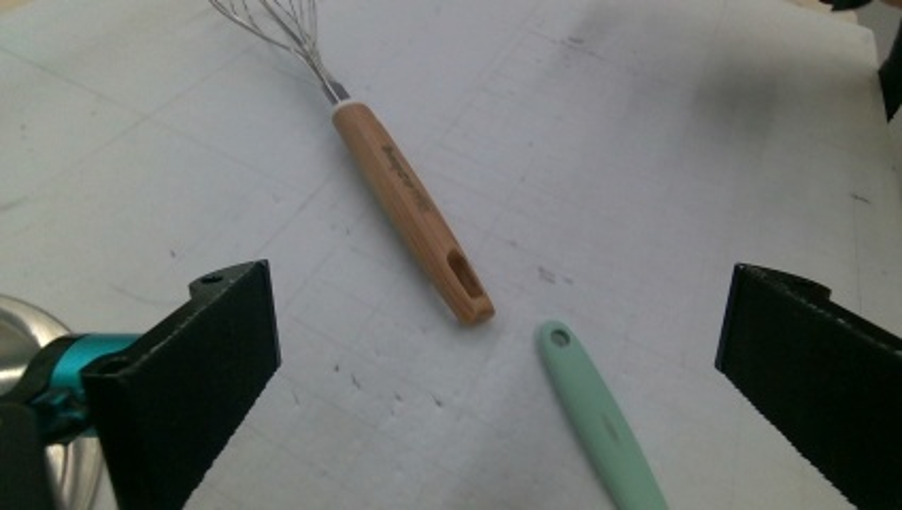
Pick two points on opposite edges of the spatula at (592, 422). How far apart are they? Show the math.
Actual size ≈ 1.9 cm
Opposite edges: (575, 432), (619, 409)
Apparent size = sqrt((619 - 575)^2 + (432 - 409)^2) = 50 px
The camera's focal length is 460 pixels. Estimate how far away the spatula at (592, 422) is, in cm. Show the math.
Distance = focal length * actual size / apparent size = 460 * 1.9 / 50 = 17.5 cm
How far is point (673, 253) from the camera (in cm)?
22.0
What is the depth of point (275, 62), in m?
0.270
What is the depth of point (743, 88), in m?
0.310
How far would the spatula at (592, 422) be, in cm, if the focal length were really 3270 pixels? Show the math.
Distance = focal length * actual size / apparent size = 3270 * 1.9 / 50 = 124.3 cm
